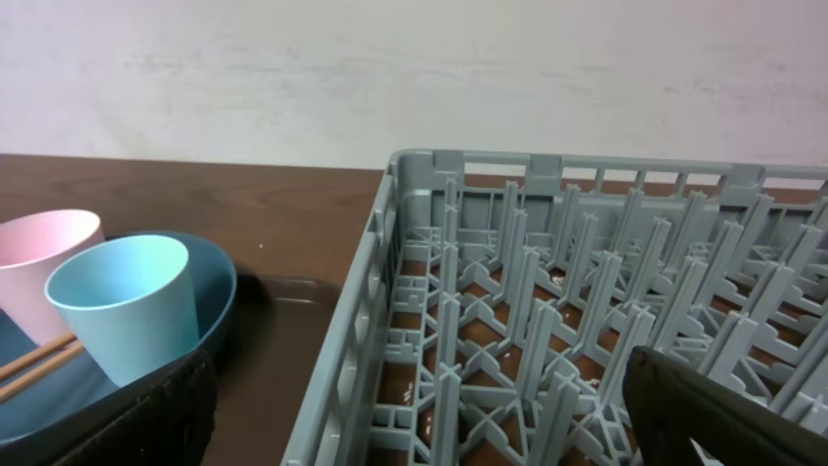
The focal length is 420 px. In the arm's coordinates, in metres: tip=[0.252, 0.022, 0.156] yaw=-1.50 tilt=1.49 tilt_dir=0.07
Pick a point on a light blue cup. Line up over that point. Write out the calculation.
Light blue cup: at (119, 290)
Spot straight below the gripper: below the image
Error right in the image ≈ -0.198 m
Error up in the image ≈ 0.158 m
Image right, in the arm's axes = (cos(yaw), sin(yaw)) = (cos(-1.50), sin(-1.50)) = (0.071, -0.997)
Image up, in the arm's axes = (-sin(yaw), cos(yaw)) = (0.997, 0.071)
Move = error right × image right + error up × image up = -0.198 × (0.071, -0.997) + 0.158 × (0.997, 0.071) = (0.143, 0.209) m
New position = tip + move = (0.252, 0.022) + (0.143, 0.209) = (0.395, 0.231) m
Length of the move = √(0.143² + 0.209²) = 0.253 m
Lined up before the move (within 0.02 m)? 0.253 ≥ 0.02, so no
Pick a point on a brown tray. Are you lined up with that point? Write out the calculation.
Brown tray: at (282, 311)
Spot straight below the gripper: below the image
Error right in the image ≈ -0.110 m
Error up in the image ≈ 0.210 m
Image right, in the arm's axes = (cos(yaw), sin(yaw)) = (cos(-1.50), sin(-1.50)) = (0.071, -0.997)
Image up, in the arm's axes = (-sin(yaw), cos(yaw)) = (0.997, 0.071)
Move = error right × image right + error up × image up = -0.110 × (0.071, -0.997) + 0.210 × (0.997, 0.071) = (0.202, 0.125) m
New position = tip + move = (0.252, 0.022) + (0.202, 0.125) = (0.454, 0.147) m
Length of the move = √(0.202² + 0.125²) = 0.238 m
Lined up (within 0.02 m)? 0.238 ≥ 0.02, so no
